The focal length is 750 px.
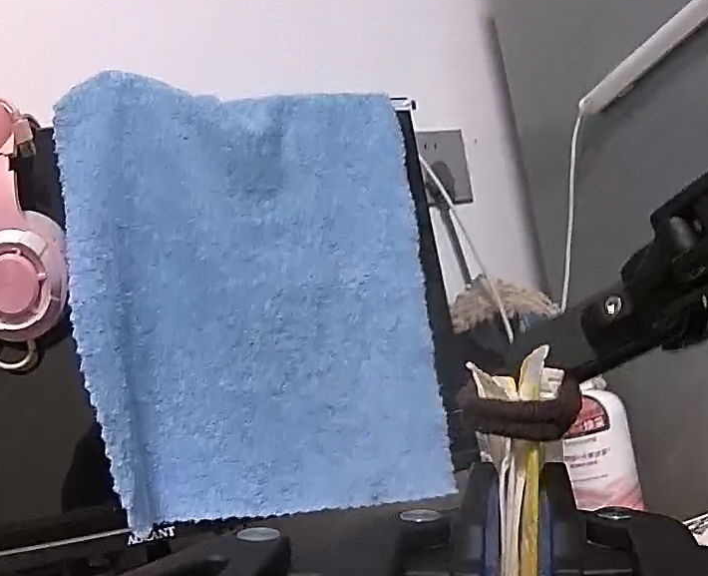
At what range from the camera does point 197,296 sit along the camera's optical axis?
1.998 feet

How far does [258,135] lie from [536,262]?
391mm

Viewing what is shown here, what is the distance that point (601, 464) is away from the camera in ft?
1.860

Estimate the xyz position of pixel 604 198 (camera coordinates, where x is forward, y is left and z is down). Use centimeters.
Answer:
(65.8, -22.9, -8.4)

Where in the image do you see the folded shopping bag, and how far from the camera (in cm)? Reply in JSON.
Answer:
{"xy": [523, 508], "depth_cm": 11.6}

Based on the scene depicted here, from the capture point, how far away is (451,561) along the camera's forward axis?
97 millimetres

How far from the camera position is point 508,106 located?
0.892m

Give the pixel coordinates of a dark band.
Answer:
(523, 411)

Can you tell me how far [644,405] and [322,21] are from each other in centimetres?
55.9

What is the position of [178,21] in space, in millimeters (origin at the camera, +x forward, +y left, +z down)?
(797, 210, -297)

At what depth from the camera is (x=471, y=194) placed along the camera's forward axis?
0.860m

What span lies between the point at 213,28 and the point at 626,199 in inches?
19.43

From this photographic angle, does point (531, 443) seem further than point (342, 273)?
No

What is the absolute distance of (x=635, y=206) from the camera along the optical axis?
0.616 metres

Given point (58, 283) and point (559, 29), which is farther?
point (559, 29)

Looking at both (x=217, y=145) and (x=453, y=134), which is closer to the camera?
(x=217, y=145)

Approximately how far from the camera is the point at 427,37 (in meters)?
0.875

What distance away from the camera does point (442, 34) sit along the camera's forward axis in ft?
2.889

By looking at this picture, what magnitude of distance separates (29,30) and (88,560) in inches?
21.80
